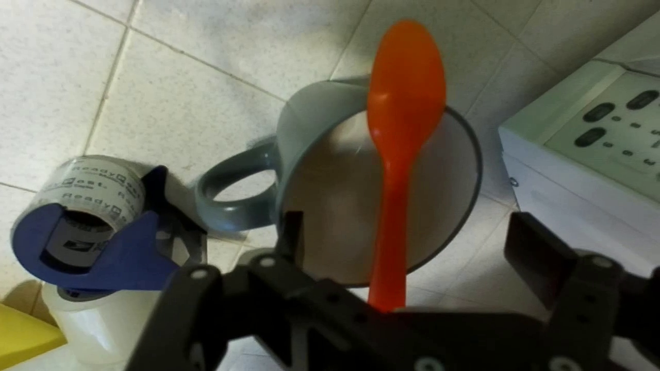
(1) Which one is more in the foreground, the orange spoon at pixel column 396, row 165 or the microwave at pixel column 582, row 165?
Solution: The orange spoon
(2) What depth does the camera see pixel column 85, row 340 at (inches)? Roughly is fine.
Solution: Approx. 8 inches
(3) How far does the camera sit from pixel column 245, row 126 (inches)? Roughly is fine.
Solution: Approx. 9 inches
(4) What distance is pixel column 570, row 320 from the camera at (inches)? Roughly is fine.
Solution: Approx. 3 inches
